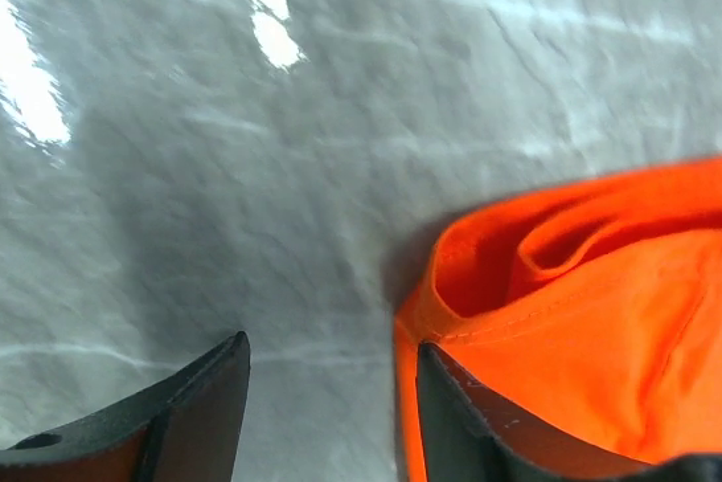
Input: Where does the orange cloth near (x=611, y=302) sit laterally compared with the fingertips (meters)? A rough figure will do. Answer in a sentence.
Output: The sideways correction needed to align the end effector with the orange cloth near (x=611, y=302) is 0.09 m right.
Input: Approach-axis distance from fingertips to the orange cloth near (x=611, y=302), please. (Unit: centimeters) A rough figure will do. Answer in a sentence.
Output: Ignoring sideways offset, the orange cloth near (x=611, y=302) is ahead of the fingertips along the gripper's axis by 3 cm.
